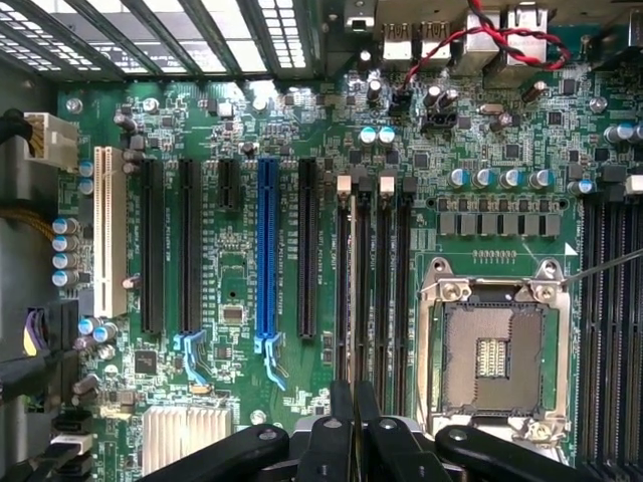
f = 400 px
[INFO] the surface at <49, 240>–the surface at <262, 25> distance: 6.3 inches
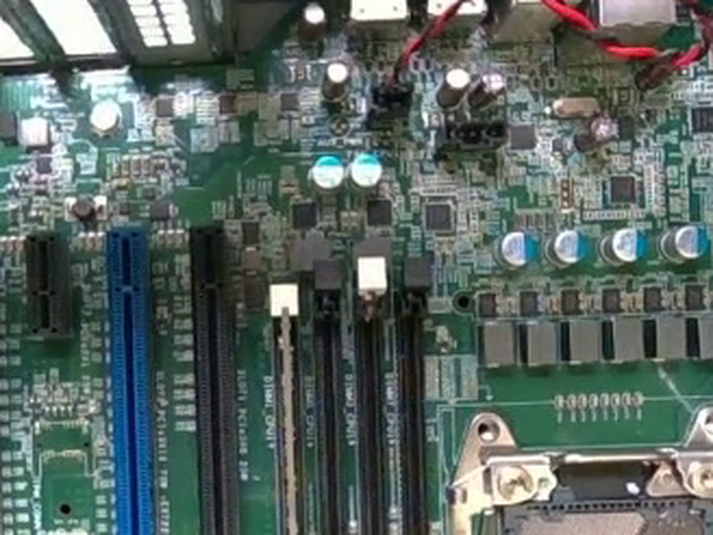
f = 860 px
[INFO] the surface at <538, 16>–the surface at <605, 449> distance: 4.2 inches
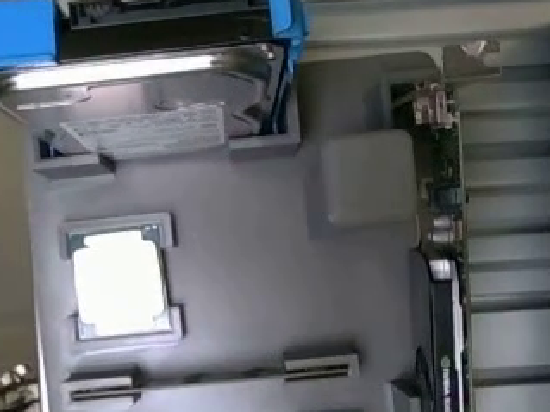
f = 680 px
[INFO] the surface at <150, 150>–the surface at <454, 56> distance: 5.9 inches
